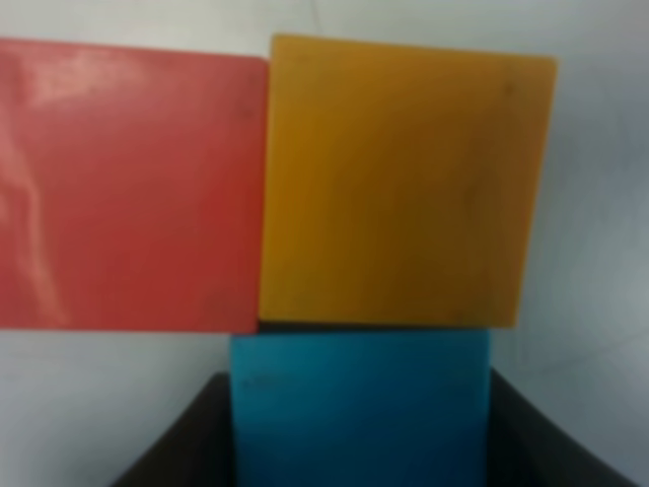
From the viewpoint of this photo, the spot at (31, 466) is 13.7 centimetres away.
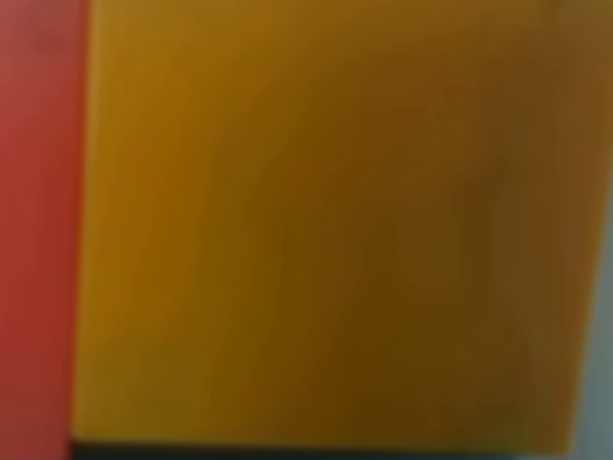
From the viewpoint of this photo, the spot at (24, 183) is 8.7 centimetres away.
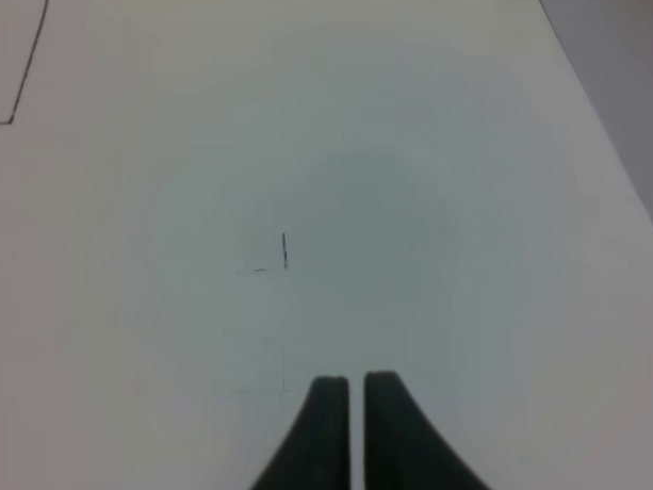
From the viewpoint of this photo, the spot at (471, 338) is 42.5 centimetres away.
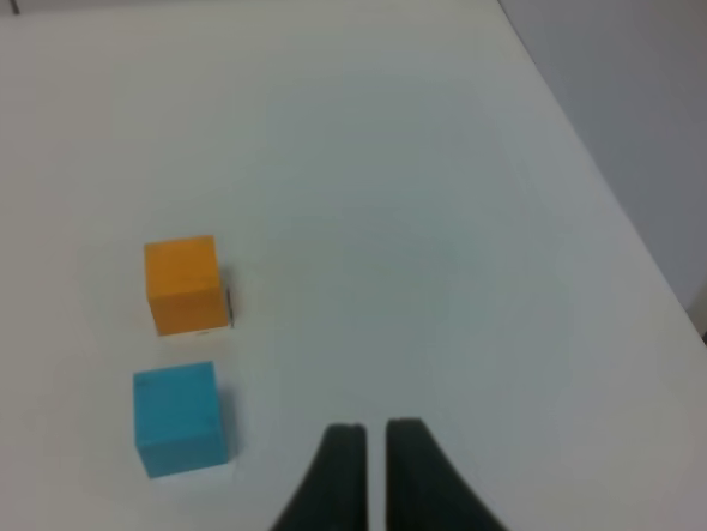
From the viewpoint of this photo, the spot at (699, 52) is 42.1 centimetres away.
